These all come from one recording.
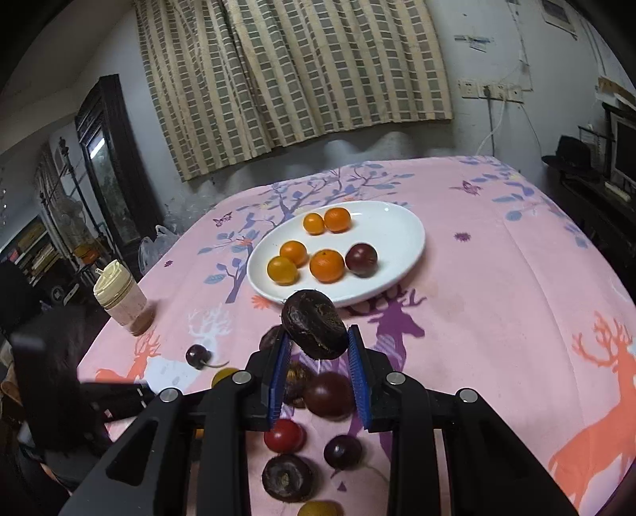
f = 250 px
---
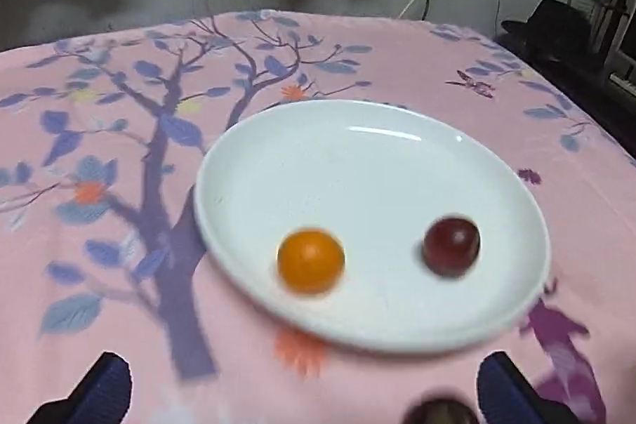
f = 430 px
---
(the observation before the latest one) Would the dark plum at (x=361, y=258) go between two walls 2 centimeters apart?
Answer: No.
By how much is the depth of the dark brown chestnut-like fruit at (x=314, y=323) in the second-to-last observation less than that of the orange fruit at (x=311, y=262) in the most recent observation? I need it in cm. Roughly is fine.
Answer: 13 centimeters.
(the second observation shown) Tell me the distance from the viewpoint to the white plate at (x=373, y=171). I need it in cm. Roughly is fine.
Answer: 35 centimeters.
